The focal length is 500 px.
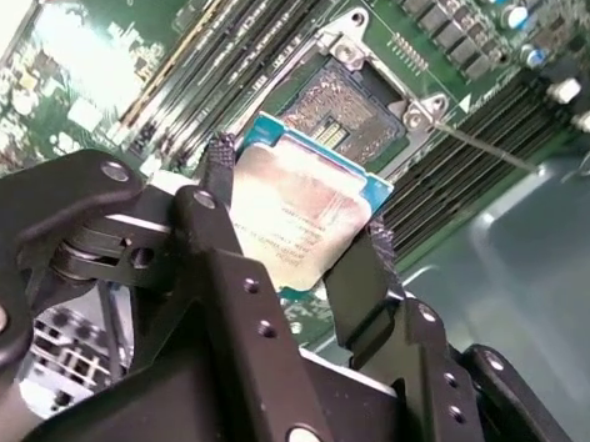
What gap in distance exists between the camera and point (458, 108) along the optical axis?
244 mm

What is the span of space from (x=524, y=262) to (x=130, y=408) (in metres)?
0.216

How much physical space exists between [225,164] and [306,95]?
11.2 cm

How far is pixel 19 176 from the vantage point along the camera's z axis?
8.4 cm

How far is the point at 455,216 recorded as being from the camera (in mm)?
272

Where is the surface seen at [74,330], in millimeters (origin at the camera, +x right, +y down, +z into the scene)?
(-146, 72, 313)

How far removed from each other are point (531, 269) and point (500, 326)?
30 millimetres

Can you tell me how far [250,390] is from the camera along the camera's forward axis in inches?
2.54

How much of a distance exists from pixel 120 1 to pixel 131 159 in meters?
0.068

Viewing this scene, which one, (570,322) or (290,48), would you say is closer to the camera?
(570,322)

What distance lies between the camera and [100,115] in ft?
0.767

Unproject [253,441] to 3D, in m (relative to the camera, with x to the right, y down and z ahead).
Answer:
(-0.005, 0.027, 0.059)

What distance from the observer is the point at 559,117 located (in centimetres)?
23.6

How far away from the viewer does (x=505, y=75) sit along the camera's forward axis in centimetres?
23.8

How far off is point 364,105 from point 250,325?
180 millimetres

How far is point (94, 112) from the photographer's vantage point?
23.3cm

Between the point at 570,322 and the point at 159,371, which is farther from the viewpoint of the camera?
the point at 570,322

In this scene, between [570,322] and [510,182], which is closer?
[570,322]

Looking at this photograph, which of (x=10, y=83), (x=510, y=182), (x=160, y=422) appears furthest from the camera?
(x=510, y=182)

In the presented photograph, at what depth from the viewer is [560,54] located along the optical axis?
0.234 m

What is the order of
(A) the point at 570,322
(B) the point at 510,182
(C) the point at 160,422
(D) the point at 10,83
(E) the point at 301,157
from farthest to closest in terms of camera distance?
1. (B) the point at 510,182
2. (D) the point at 10,83
3. (A) the point at 570,322
4. (E) the point at 301,157
5. (C) the point at 160,422

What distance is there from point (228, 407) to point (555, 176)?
0.238 metres

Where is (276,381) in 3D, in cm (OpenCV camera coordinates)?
(-0.3, 2.2, 6.8)
